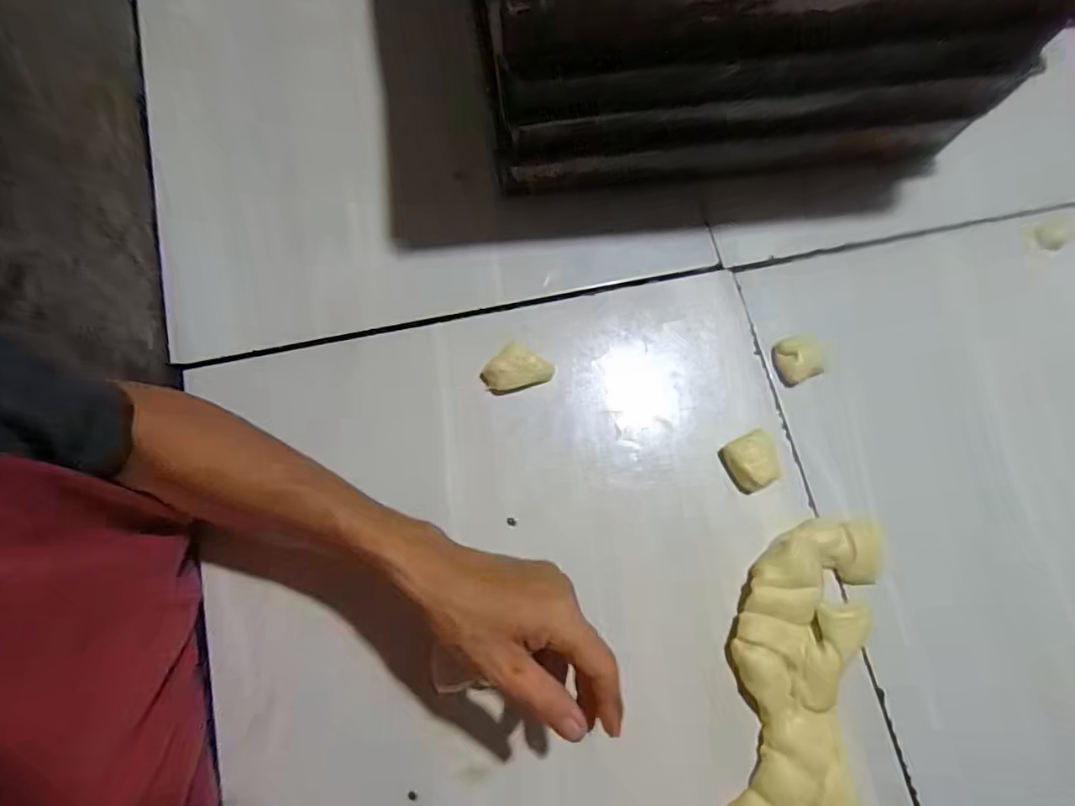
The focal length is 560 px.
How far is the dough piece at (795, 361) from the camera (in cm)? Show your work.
Opposite edges: (775, 368), (821, 348)
Real size ≈ 4.5 cm
Size in pixels = √((821 - 775)² + (368 - 348)²) = 50 px
Depth = focal length × real size / size in pixels = 560 × 4.5 / 50 = 50.4 cm
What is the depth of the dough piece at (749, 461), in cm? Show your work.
Opposite edges: (739, 436), (765, 488)
Real size ≈ 4.9 cm
Size in pixels = √((765 - 739)² + (488 - 436)²) = 58 px
Depth = focal length × real size / size in pixels = 560 × 4.9 / 58 = 47.3 cm
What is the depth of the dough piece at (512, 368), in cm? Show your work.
Opposite edges: (481, 381), (550, 362)
Real size ≈ 6.1 cm
Size in pixels = √((550 - 481)² + (381 - 362)²) = 72 px
Depth = focal length × real size / size in pixels = 560 × 6.1 / 72 = 47.4 cm
